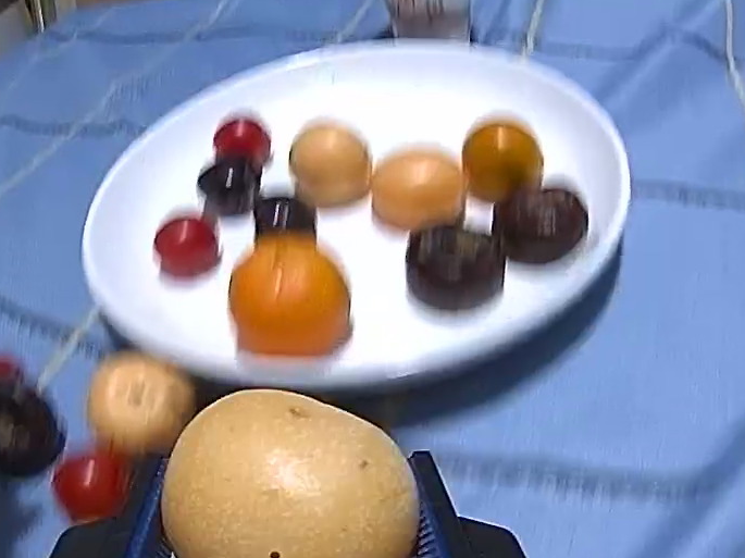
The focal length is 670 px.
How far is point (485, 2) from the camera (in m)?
0.486
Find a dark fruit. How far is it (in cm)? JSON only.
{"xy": [451, 263], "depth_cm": 25.4}
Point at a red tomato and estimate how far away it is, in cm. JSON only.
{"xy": [89, 484], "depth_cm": 22.0}
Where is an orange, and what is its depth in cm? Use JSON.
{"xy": [288, 298], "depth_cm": 23.9}
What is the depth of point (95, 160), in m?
0.438
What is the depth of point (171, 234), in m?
0.301
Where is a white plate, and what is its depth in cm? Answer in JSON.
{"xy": [397, 91], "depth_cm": 38.4}
